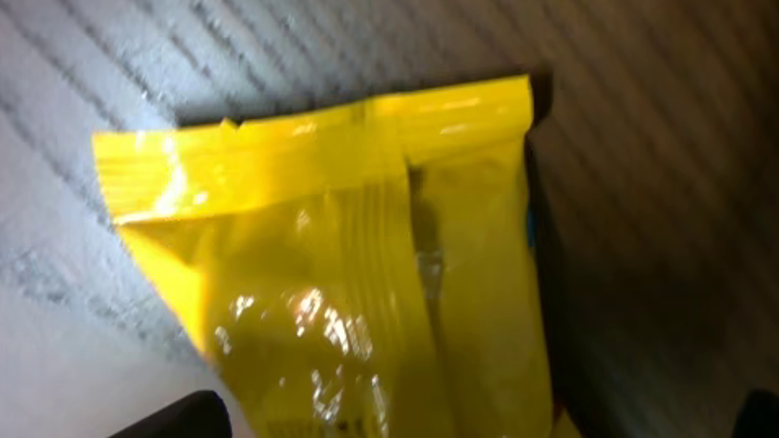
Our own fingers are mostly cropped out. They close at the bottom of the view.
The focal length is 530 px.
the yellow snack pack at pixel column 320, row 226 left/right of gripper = left
